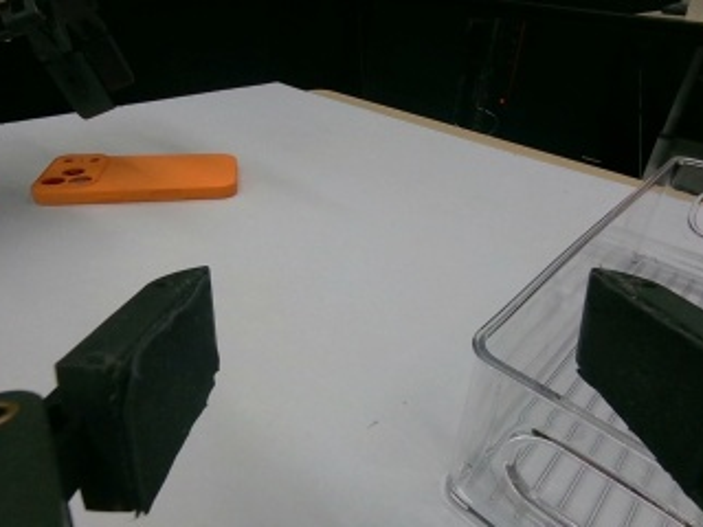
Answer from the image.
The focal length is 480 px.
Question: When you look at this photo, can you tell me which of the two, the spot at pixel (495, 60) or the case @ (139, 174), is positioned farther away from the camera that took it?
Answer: The spot at pixel (495, 60)

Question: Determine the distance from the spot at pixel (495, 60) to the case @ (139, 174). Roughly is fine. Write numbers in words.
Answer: One hundred ninety-five centimetres

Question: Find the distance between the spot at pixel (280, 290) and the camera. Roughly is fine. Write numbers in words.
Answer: Twenty-eight centimetres

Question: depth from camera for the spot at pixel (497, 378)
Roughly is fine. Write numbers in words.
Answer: Fourteen centimetres

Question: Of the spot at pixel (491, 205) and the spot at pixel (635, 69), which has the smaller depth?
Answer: The spot at pixel (491, 205)

